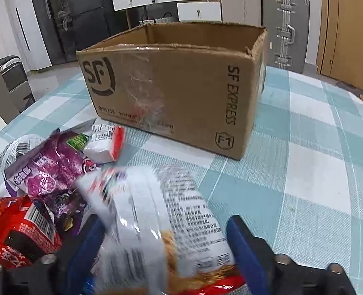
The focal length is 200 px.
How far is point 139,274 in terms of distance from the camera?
0.082 metres

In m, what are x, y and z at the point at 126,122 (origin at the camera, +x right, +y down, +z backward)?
(-0.071, -0.034, -0.257)

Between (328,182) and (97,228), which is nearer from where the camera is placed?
(97,228)

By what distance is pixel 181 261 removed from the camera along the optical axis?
0.283 ft

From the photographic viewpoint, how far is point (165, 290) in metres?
0.081

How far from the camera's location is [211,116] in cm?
18.6

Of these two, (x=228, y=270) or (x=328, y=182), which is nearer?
(x=228, y=270)

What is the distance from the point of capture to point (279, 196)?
0.171m

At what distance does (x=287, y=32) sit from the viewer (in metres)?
1.266

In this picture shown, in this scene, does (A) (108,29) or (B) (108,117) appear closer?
(B) (108,117)

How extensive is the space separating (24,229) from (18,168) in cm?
4.9

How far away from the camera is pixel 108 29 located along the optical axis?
1.858 m

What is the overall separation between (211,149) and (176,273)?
14.6 centimetres

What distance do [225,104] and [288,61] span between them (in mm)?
1663

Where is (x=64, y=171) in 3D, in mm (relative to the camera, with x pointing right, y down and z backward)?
(-91, 17, -140)

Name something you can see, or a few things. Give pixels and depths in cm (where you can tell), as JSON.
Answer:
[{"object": "SF Express cardboard box", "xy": [174, 83], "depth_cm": 18.2}, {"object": "white-and-red snack packet", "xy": [155, 236]}, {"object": "purple candy bag", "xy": [49, 176], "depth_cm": 13.0}]

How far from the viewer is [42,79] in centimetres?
236.2

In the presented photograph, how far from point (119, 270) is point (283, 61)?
1.803 metres
